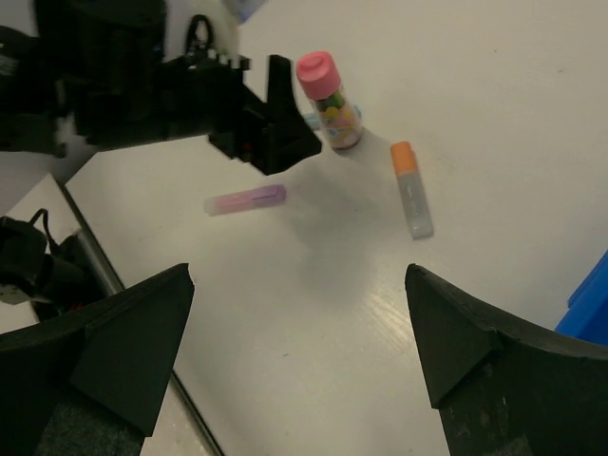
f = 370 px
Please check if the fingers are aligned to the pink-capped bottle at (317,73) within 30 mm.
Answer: No.
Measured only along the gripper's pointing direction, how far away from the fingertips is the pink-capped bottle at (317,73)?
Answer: Approx. 28.0 cm.
